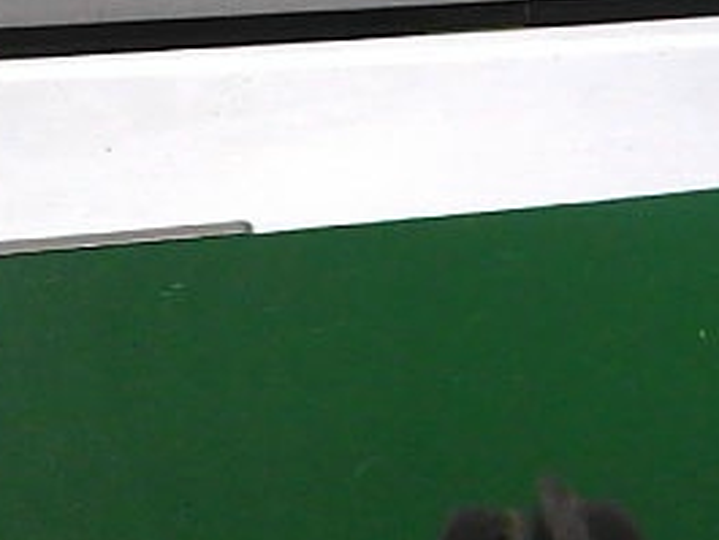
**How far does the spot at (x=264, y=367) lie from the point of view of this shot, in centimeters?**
35

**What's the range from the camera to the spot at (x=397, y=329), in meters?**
0.35

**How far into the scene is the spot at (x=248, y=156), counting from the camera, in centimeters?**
51

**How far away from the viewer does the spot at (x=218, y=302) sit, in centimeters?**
37

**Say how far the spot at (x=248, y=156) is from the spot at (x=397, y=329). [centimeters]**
18

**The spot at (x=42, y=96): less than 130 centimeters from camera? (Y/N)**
Y

